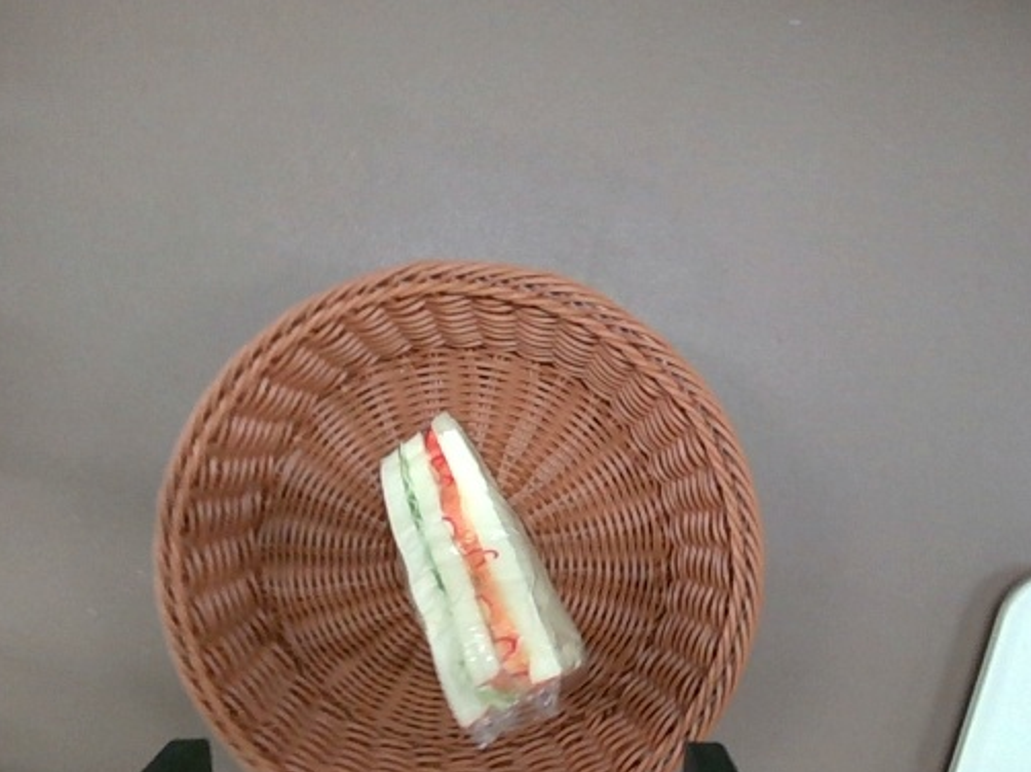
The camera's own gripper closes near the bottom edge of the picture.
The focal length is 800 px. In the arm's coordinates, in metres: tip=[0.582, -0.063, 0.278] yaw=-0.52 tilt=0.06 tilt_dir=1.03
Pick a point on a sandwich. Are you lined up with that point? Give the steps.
Sandwich: pixel (479, 582)
Where the gripper would land: (481, 581)
Error right in the image: about -0.001 m
Error up in the image: about 0.000 m
Image right, in the arm's axes = (cos(yaw), sin(yaw)) = (cos(-0.52), sin(-0.52)) = (0.868, -0.497)
Image up, in the arm's axes = (-sin(yaw), cos(yaw)) = (0.497, 0.868)
Move = error right * image right + error up * image up = -0.001 * (0.868, -0.497) + 0.000 * (0.497, 0.868) = (-0.001, 0.000) m
Goal = tip + move = (0.582, -0.063) + (-0.001, 0.000) = (0.581, -0.063) m
Length of the move = sqrt((-0.001)^2 + 0.000^2) = 0.001 m
Lined up (within 0.02 m)? 0.001 < 0.02, so yes
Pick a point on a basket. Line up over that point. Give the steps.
Basket: pixel (304, 676)
Where the gripper would land: (481, 581)
Error right in the image: about -0.100 m
Error up in the image: about -0.071 m
Image right, in the arm's axes = (cos(yaw), sin(yaw)) = (cos(-0.52), sin(-0.52)) = (0.868, -0.497)
Image up, in the arm's axes = (-sin(yaw), cos(yaw)) = (0.497, 0.868)
Move = error right * image right + error up * image up = -0.100 * (0.868, -0.497) + (-0.071) * (0.497, 0.868) = (-0.122, -0.012) m
Goal = tip + move = (0.582, -0.063) + (-0.122, -0.012) = (0.460, -0.075) m
Length of the move = sqrt((-0.122)^2 + (-0.012)^2) = 0.123 m
Lined up already (within 0.02 m)? 0.123 >= 0.02, so no
